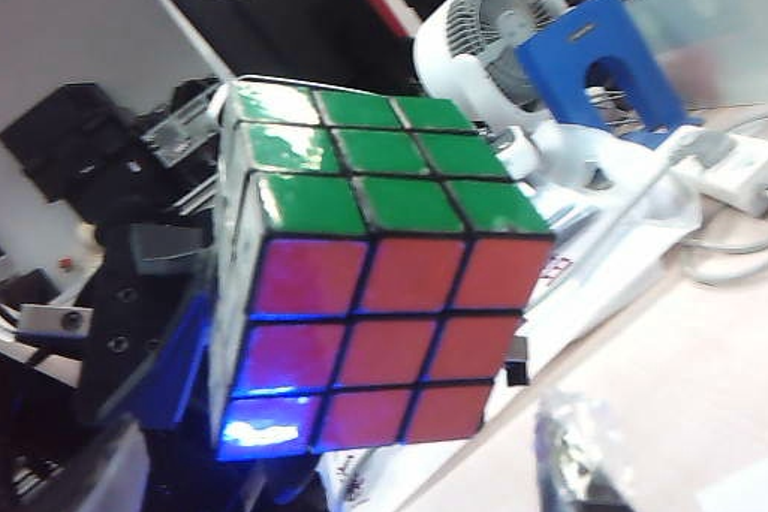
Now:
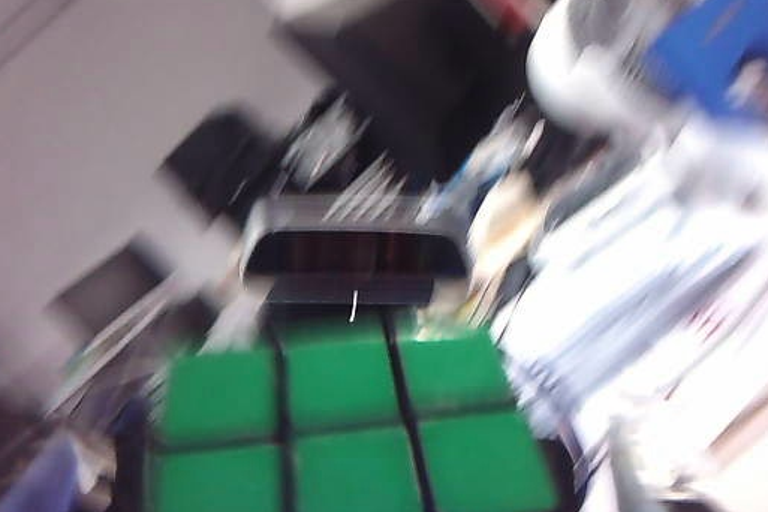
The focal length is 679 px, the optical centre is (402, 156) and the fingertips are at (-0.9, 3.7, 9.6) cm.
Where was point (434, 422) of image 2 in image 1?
[426, 134]
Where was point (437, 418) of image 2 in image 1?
[427, 133]
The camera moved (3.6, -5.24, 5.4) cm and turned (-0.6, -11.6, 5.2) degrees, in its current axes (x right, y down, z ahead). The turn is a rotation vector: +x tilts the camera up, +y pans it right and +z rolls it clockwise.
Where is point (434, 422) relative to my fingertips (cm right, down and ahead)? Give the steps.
Same point in image 1: (426, 134)
Lens distortion: small
Corrected for the turn = (426, 134) rotated by (0.6, 11.6, -5.2) degrees = (564, 118)
Shift in y = 118 - 422 = -304 px
Pixels from centre = 118 - 156 = -38 px
Depth = (focal length * move down - pixels from centre * move ahead) / shift = (679 * (-5.24) - (-38) * 5.4) / (-304) = (-3557.96 - (-205.2)) / (-304) = -3352.76 / (-304) = 11.0 cm
Right of the camera = (x - centre x) * depth / focal length = (434 - 402) * 11.0 / 679 = 0.5 cm
Down from the camera = (y - centre y) * depth / focal length = (422 - 156) * 11.0 / 679 = 4.3 cm
From the fingertips = (right, down, depth) - fingertips = (0.5, 4.3, 11.0) - (-0.9, 3.7, 9.6) = (1.4, 0.6, 1.4) cm
If I closed now, would that point be between the fingertips? maybe
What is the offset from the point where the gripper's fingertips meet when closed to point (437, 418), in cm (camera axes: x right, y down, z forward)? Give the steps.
Same point in image 1: (427, 133)
Lens distortion: small
Corrected for the turn = (427, 133) rotated by (0.6, 11.6, -5.2) degrees = (565, 117)
Shift in y = 117 - 418 = -301 px
Pixels from centre = 117 - 156 = -39 px
Depth = (focal length * move down - pixels from centre * move ahead) / shift = (679 * (-5.24) - (-39) * 5.4) / (-301) = (-3557.96 - (-210.6)) / (-301) = -3347.36 / (-301) = 11.1 cm
Right of the camera = (x - centre x) * depth / focal length = (437 - 402) * 11.1 / 679 = 0.6 cm
Down from the camera = (y - centre y) * depth / focal length = (418 - 156) * 11.1 / 679 = 4.3 cm
From the fingertips = (right, down, depth) - fingertips = (0.6, 4.3, 11.1) - (-0.9, 3.7, 9.6) = (1.5, 0.6, 1.5) cm
If I closed now, would that point be between the fingertips? maybe
